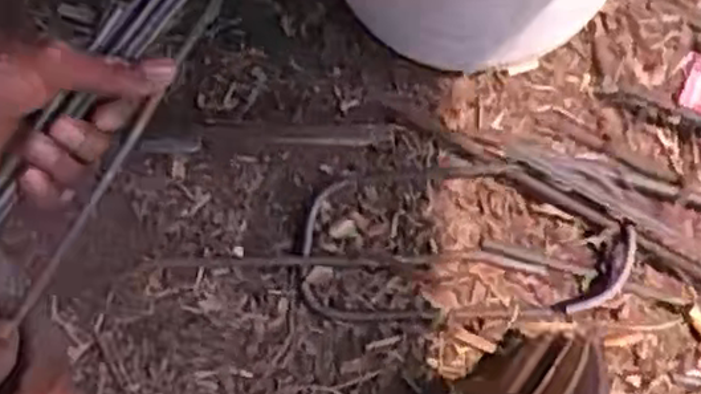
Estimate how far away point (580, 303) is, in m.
0.527
